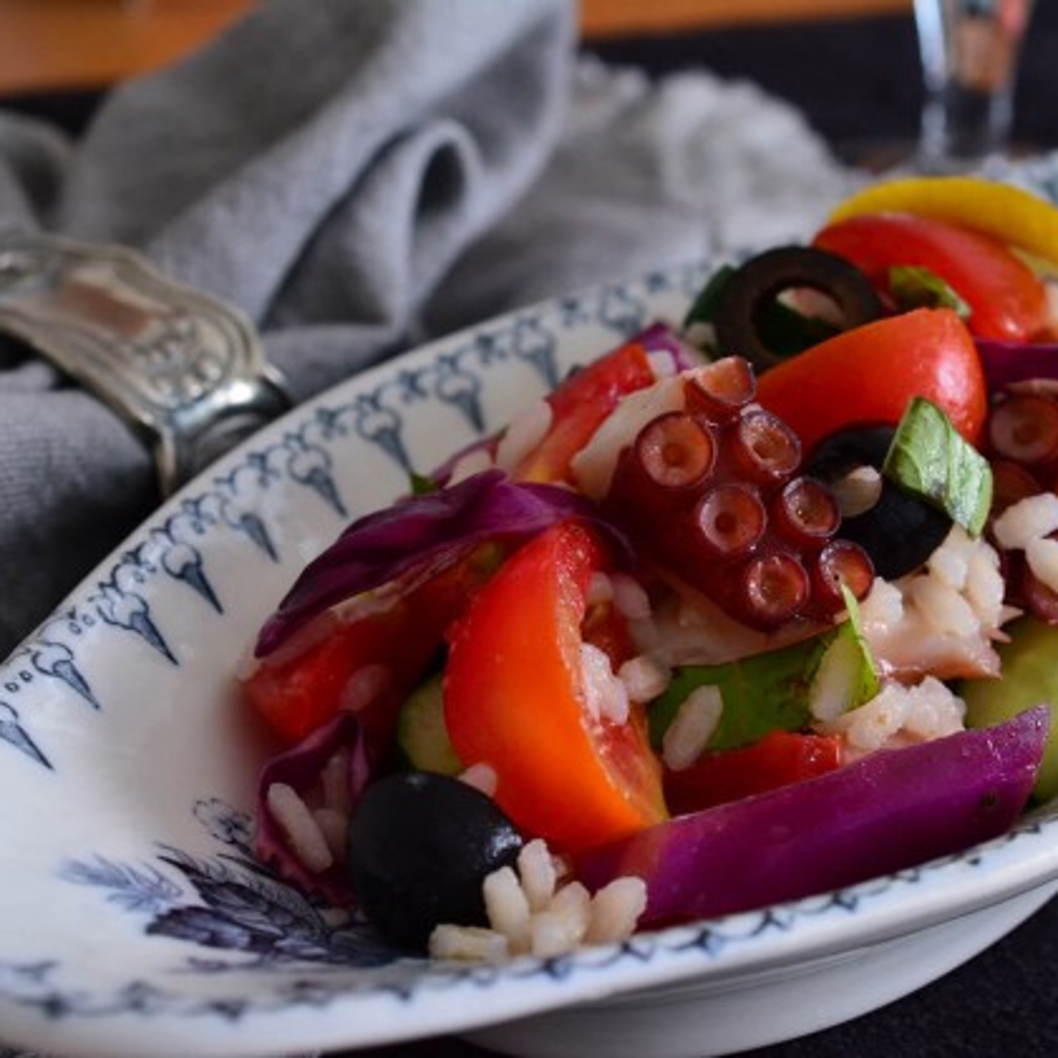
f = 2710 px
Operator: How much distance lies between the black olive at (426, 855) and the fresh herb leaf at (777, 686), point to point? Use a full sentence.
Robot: The distance from the black olive at (426, 855) to the fresh herb leaf at (777, 686) is 4.9 cm.
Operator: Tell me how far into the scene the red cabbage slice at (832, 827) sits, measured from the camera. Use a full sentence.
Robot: Seen from the camera, the red cabbage slice at (832, 827) lies at a depth of 30.6 cm.
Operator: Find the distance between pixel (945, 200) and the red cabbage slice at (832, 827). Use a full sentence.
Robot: As the crow flies, pixel (945, 200) to the red cabbage slice at (832, 827) is 12.1 cm.
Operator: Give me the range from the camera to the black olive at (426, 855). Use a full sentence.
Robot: Measured from the camera, the black olive at (426, 855) is 30.6 cm away.
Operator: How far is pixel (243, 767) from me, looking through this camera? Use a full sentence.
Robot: Looking through the camera, pixel (243, 767) is about 34.2 cm away.
